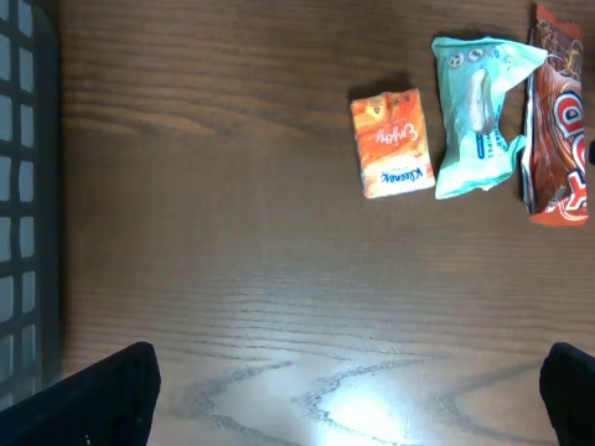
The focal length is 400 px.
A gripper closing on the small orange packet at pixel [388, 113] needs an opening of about 2 in.
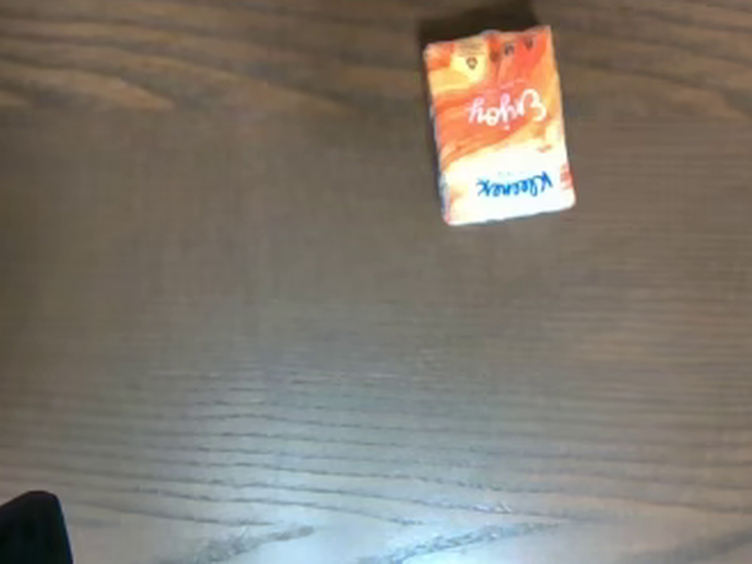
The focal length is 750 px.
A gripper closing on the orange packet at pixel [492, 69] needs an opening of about 2 in.
